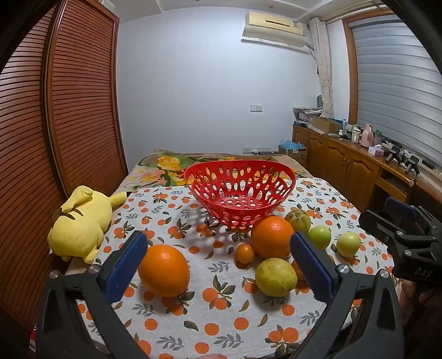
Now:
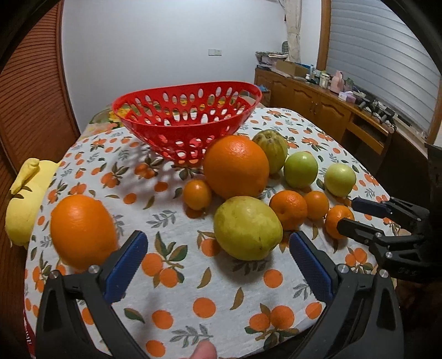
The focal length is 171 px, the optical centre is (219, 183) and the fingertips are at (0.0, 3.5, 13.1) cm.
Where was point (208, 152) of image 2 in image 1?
[256, 227]
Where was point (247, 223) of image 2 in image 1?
[276, 274]
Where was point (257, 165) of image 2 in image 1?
[287, 238]
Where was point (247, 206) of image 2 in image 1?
[277, 264]
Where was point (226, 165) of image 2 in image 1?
[266, 237]
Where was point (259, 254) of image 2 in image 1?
[281, 292]
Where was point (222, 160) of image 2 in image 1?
[265, 234]
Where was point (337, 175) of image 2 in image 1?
[346, 242]
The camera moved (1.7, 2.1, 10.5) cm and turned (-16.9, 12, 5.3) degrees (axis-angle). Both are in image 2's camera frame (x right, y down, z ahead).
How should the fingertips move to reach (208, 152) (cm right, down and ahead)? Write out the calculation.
Same point in image 1: (256, 227)
Lens distortion: too large to triangulate
Estimated depth ~ 18.9 cm
Right of the camera = (x - centre x) * depth / focal length = (208 - 219) * 18.9 / 171 = -1.2 cm
Down from the camera = (y - centre y) * depth / focal length = (152 - 183) * 18.9 / 171 = -3.4 cm
From the fingertips = (right, down, depth) - fingertips = (-1.2, -3.4, 18.9) - (0.0, 3.5, 13.1) = (-1.2, -6.9, 5.8) cm
Between the fingers? no
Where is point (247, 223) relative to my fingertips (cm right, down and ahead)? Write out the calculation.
Same point in image 1: (276, 274)
Lens distortion: too large to triangulate
Estimated depth ~ 13.1 cm
Right of the camera = (x - centre x) * depth / focal length = (247 - 219) * 13.1 / 171 = 2.1 cm
Down from the camera = (y - centre y) * depth / focal length = (223 - 183) * 13.1 / 171 = 3.1 cm
From the fingertips = (right, down, depth) - fingertips = (2.1, 3.1, 13.1) - (0.0, 3.5, 13.1) = (2.1, -0.4, 0.0) cm
Between the fingers? maybe
